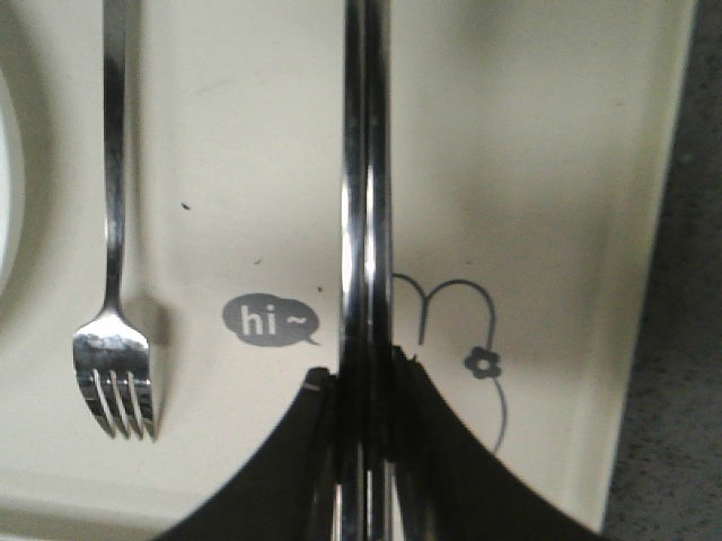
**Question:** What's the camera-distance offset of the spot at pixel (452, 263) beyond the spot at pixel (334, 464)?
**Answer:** 8.5 cm

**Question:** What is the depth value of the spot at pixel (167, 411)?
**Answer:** 19.2 cm

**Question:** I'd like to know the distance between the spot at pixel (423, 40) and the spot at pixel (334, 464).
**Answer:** 12.9 cm

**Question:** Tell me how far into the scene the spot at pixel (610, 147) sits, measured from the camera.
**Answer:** 17.2 cm

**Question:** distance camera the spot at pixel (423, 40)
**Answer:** 17.0 cm

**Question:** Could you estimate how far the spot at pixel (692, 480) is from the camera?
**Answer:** 18.8 cm

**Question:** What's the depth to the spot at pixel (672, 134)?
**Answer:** 17.2 cm

